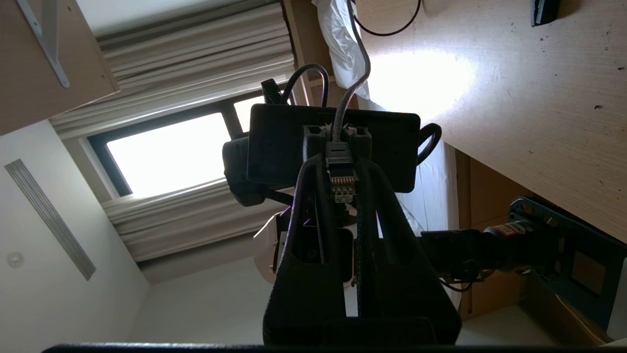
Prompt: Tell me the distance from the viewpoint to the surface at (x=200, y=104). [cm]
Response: 262.8

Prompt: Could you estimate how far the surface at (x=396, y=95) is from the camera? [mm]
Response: 946

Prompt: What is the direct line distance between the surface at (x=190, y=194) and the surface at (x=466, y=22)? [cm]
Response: 276.3

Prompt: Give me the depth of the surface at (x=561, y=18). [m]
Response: 0.355

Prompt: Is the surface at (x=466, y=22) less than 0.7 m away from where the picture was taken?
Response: Yes.

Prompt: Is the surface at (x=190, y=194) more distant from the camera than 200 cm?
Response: Yes.

